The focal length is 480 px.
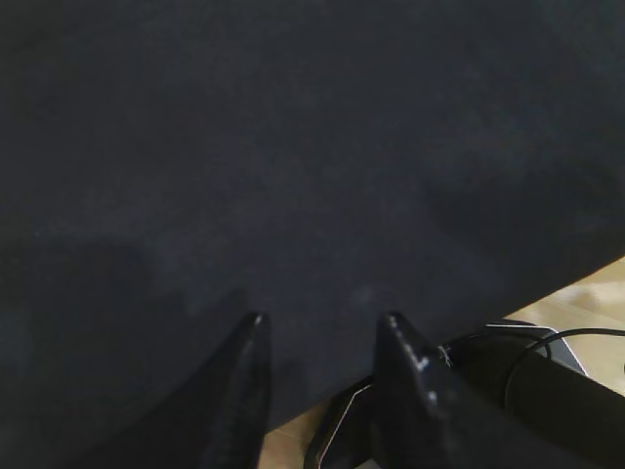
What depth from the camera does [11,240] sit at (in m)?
0.257

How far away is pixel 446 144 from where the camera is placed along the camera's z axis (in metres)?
0.303

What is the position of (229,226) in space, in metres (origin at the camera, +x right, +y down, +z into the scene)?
(-0.047, 0.004, 0.272)

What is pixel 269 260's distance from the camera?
0.882 ft

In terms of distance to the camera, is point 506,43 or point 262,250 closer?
point 262,250

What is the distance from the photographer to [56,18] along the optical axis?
303mm

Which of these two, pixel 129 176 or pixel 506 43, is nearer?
pixel 129 176

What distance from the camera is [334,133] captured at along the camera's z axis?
0.296 metres

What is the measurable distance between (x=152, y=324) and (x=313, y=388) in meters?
0.091

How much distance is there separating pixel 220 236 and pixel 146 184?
0.052 metres

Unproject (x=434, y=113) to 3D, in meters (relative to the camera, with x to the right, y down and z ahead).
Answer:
(0.078, -0.067, 0.308)

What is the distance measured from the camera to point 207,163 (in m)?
0.281

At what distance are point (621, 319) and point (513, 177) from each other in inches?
6.38

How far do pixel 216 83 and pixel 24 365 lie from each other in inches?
7.35

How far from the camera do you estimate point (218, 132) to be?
0.288 m

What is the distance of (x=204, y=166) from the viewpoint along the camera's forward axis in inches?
11.05

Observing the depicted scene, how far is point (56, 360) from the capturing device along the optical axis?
0.243m

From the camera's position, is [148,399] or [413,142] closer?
[148,399]

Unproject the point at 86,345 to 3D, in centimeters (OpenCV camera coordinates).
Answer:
(-11.5, 6.5, 24.6)

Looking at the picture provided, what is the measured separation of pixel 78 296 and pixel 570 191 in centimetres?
29.4

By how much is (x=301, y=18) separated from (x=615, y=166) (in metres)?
0.225
